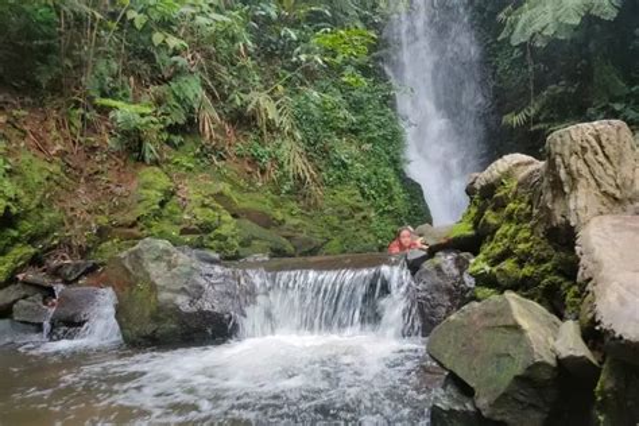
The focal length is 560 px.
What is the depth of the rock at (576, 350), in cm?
268.9
